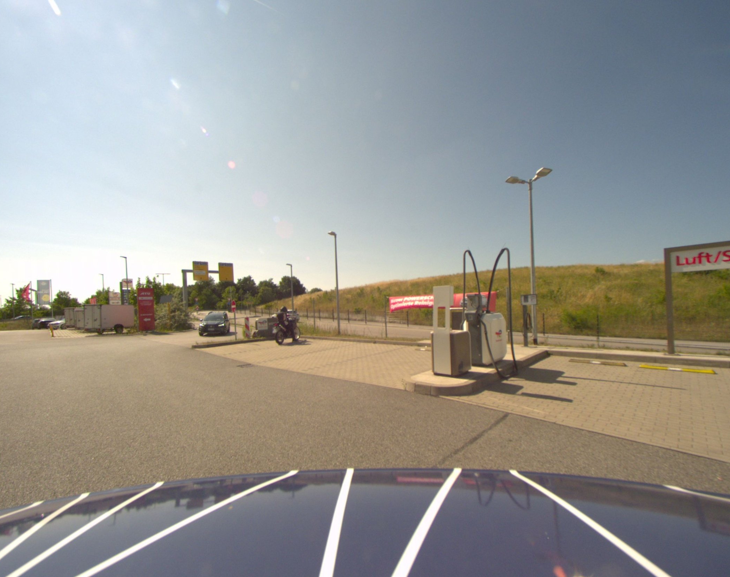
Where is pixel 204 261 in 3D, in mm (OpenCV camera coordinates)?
(-25523, -4120, 49217)

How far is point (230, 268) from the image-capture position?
51927mm

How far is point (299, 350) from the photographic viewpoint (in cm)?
1217

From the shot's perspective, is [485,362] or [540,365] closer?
[485,362]

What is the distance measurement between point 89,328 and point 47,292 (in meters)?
39.9

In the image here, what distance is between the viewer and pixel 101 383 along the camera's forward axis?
7.70 m

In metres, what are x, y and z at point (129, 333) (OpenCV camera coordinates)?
(-18.59, 3.57, 23.91)

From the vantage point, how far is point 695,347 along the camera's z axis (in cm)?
1695

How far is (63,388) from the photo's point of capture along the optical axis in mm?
7142

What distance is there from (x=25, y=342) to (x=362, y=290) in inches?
1531

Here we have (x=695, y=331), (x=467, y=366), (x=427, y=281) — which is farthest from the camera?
(x=427, y=281)

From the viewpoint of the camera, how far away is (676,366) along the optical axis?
22.8ft

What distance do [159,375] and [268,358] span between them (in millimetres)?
3468

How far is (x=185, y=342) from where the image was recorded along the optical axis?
703 inches

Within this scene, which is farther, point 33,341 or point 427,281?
point 427,281

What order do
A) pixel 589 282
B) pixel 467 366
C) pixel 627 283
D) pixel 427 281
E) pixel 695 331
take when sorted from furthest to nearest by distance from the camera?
pixel 427 281
pixel 589 282
pixel 627 283
pixel 695 331
pixel 467 366

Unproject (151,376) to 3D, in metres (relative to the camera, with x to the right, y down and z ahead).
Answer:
(-5.97, 2.45, 8.38)

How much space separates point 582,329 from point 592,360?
1901cm

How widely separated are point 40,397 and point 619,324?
32.2 meters

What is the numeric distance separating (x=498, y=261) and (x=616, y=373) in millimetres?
3451

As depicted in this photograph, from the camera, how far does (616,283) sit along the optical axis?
111 feet

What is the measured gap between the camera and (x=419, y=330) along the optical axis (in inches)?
980

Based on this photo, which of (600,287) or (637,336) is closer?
(637,336)
